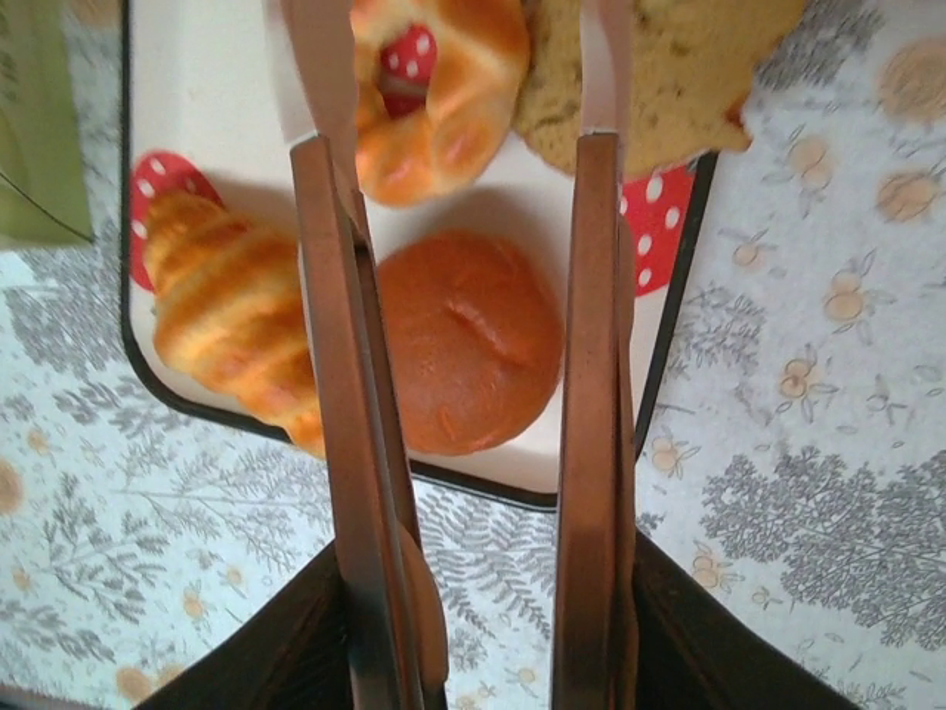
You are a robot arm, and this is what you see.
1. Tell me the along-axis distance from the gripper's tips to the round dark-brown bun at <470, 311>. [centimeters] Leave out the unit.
12.7
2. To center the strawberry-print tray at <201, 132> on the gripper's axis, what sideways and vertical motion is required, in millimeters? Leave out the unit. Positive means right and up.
[-135, 46]
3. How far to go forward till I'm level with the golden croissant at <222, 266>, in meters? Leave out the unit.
0.159
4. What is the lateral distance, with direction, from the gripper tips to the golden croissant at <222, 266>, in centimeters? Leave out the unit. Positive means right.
-10.8
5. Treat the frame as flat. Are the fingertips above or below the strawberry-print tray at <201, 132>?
Below
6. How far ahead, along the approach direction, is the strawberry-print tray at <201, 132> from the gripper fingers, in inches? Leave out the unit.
8.8
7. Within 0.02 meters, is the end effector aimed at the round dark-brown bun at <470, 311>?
Yes
